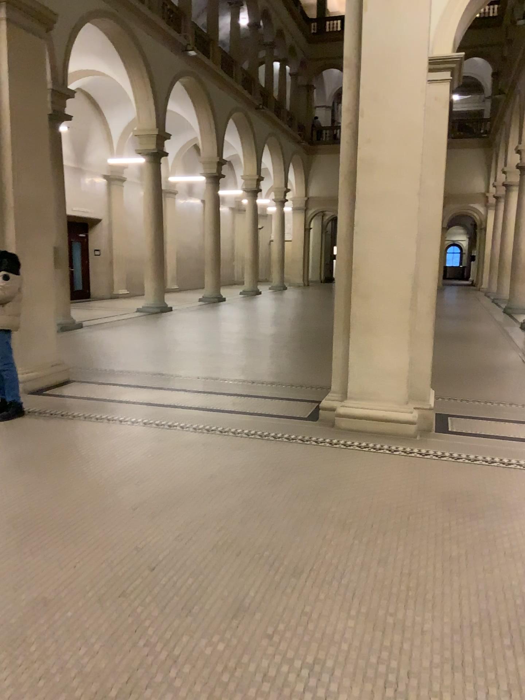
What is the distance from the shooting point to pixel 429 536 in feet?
10.7

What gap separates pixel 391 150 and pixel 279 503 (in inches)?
120

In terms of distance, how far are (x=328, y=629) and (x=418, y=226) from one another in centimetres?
350

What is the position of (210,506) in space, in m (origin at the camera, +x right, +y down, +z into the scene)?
(-0.32, 1.01, 3.60)

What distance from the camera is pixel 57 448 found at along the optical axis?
460 centimetres

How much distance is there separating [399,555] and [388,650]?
30.5 inches

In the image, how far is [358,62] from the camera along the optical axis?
4812 millimetres

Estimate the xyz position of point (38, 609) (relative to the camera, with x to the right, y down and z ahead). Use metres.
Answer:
(-0.98, 1.17, 2.54)

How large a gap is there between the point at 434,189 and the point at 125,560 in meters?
3.84

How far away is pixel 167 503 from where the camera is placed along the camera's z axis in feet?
11.9

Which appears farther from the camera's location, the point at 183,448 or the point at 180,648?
the point at 183,448

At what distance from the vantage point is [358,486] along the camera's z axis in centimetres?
392

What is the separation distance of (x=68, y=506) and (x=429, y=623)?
220 centimetres

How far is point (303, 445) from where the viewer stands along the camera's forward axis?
4801 mm

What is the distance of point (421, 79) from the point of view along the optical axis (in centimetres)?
470

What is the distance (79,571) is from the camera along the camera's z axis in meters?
2.84

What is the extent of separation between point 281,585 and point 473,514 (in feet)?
4.70

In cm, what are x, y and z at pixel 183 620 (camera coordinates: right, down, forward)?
(-33, 118, 247)

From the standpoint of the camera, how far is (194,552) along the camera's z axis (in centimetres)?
304
